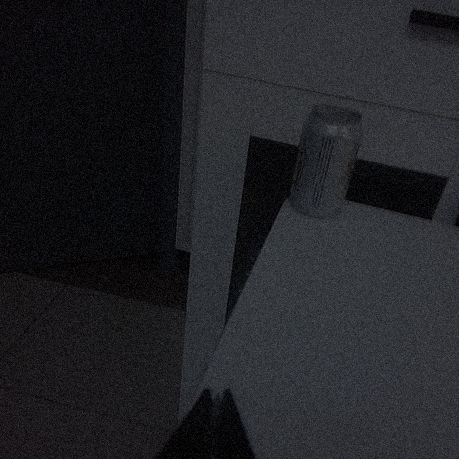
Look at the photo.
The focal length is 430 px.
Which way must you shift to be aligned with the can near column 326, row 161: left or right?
right

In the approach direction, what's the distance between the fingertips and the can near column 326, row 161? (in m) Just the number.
0.373

